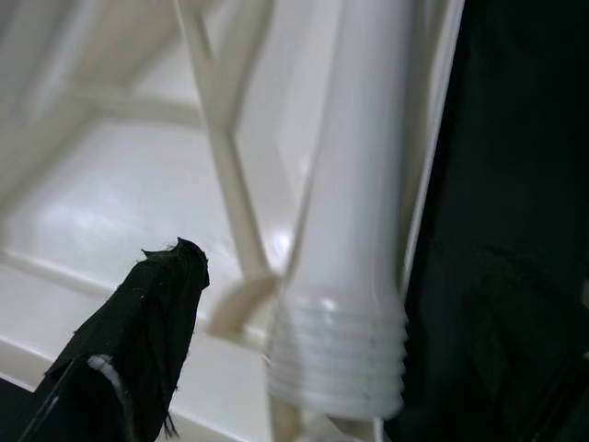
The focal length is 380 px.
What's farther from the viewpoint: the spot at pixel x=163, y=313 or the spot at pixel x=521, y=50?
the spot at pixel x=521, y=50
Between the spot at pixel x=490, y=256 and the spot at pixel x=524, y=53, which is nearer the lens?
the spot at pixel x=490, y=256
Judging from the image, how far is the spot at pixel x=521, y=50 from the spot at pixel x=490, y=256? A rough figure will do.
16 cm
